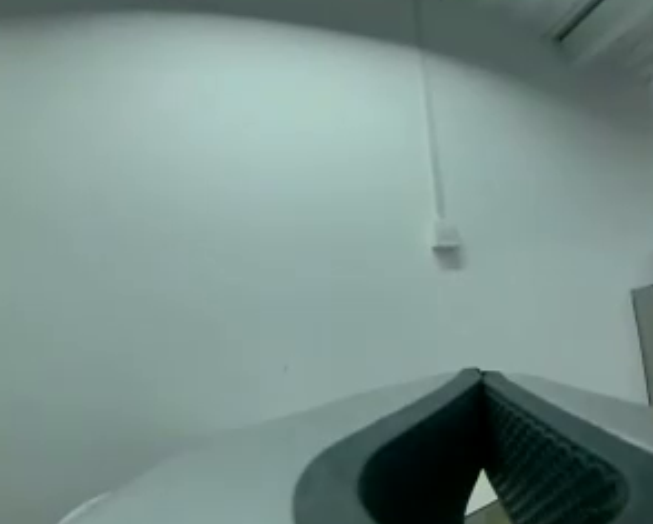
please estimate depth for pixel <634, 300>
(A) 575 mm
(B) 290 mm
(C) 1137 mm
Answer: (C) 1137 mm
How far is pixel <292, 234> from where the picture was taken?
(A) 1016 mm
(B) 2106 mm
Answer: (A) 1016 mm
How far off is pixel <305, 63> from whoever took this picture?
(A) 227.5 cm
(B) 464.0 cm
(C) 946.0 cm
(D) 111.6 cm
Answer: (D) 111.6 cm
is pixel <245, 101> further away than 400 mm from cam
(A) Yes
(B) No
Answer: (A) Yes
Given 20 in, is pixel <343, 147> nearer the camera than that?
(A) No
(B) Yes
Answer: (A) No
